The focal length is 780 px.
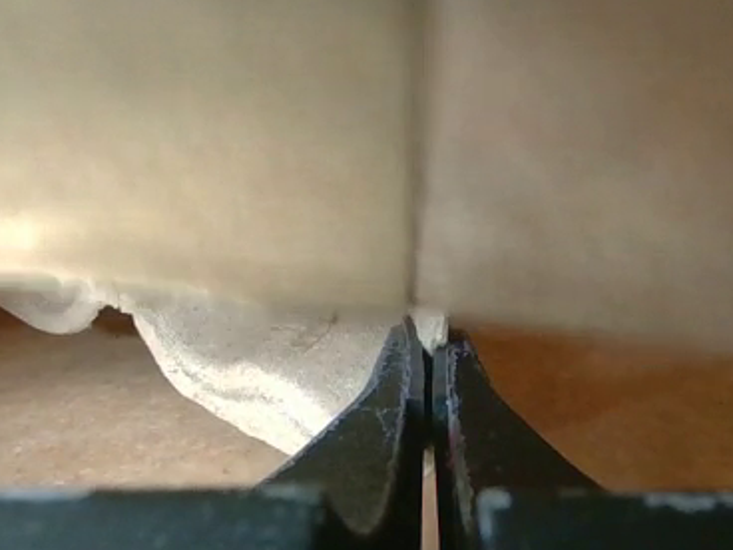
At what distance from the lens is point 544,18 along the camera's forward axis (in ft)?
0.393

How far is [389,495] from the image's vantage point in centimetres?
7.6

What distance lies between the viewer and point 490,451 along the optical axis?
8.8 cm

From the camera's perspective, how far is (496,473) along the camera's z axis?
0.082 meters

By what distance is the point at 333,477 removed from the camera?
0.082 meters

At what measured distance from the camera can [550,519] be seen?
3.4 cm

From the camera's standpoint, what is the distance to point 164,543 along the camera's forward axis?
35 mm

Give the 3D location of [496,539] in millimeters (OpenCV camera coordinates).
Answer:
(6, 12, 35)

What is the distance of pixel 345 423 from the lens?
100 millimetres

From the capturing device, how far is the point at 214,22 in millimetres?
119
